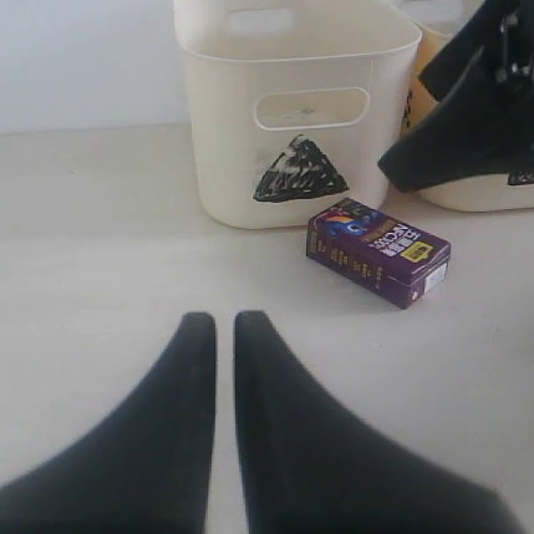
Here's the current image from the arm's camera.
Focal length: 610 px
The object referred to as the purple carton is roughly 3.7 inches long.
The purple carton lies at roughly 15.6 inches from the camera.
